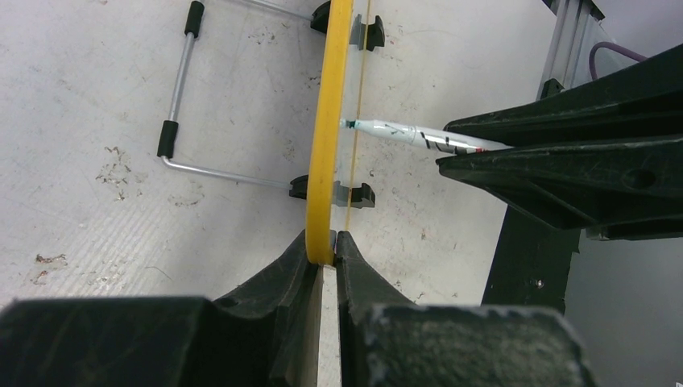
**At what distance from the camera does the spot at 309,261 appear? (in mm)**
106

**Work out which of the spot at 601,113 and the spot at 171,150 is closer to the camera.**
spot at 601,113

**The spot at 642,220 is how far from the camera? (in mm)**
154

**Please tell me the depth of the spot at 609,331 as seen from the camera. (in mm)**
460

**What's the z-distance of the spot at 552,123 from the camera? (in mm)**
157

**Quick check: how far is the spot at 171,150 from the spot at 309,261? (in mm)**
191

